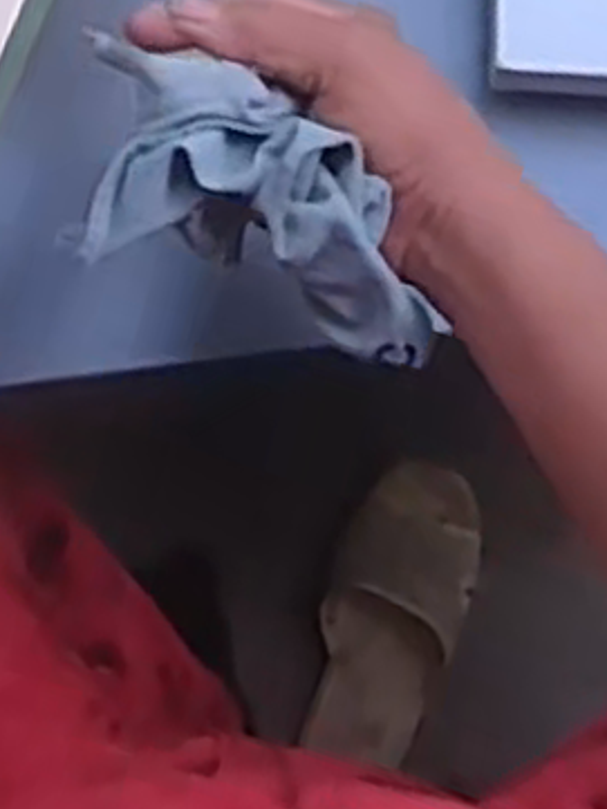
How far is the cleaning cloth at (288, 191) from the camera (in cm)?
48.3
